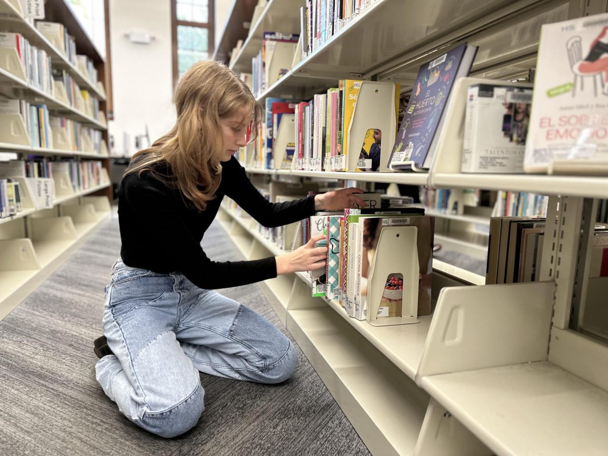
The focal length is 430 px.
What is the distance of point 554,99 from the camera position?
66 centimetres

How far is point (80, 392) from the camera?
135 centimetres

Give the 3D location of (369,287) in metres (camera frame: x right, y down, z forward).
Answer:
(0.18, 0.16, 1.16)

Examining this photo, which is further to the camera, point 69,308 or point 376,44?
point 69,308

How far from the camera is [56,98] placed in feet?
10.9

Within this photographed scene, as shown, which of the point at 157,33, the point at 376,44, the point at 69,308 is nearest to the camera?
the point at 376,44

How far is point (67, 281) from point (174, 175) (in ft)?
5.71

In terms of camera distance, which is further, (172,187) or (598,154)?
(172,187)

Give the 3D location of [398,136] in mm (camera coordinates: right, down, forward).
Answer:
(256, -248, 1167)

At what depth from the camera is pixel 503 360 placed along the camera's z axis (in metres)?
0.92

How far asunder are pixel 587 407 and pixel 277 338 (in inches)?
35.8

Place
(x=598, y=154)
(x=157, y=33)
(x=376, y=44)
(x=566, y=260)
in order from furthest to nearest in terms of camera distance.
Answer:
(x=157, y=33) → (x=376, y=44) → (x=566, y=260) → (x=598, y=154)

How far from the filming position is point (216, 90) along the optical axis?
1215mm

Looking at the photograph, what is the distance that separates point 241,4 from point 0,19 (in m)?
1.44

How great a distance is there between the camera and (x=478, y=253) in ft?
12.3

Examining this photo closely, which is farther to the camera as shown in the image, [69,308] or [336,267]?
[69,308]

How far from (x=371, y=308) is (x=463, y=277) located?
1.53ft

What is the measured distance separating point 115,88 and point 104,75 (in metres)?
1.43

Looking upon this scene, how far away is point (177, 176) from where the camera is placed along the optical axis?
4.04 feet

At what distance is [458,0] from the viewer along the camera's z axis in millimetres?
1012

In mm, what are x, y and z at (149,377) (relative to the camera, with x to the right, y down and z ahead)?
(-413, 399, 1148)

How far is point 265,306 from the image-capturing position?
7.20 feet

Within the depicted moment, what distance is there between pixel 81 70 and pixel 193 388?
13.9 ft
